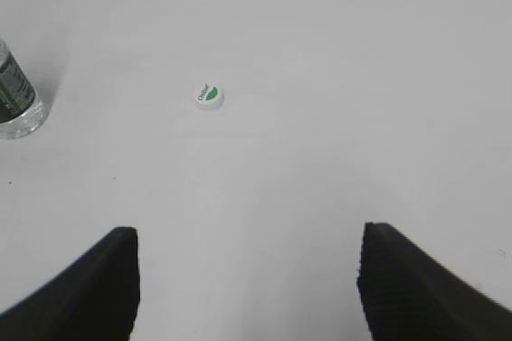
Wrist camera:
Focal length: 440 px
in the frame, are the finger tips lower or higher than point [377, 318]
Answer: In the frame, the finger tips appear higher than point [377, 318].
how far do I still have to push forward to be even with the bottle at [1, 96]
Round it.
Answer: 31 centimetres forward.
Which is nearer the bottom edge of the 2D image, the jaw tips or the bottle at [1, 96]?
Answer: The jaw tips are closer to the bottom edge than the bottle at [1, 96].
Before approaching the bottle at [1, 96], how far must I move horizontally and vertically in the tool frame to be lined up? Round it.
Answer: The gripper should go 22 centimetres left and 4 centimetres down.
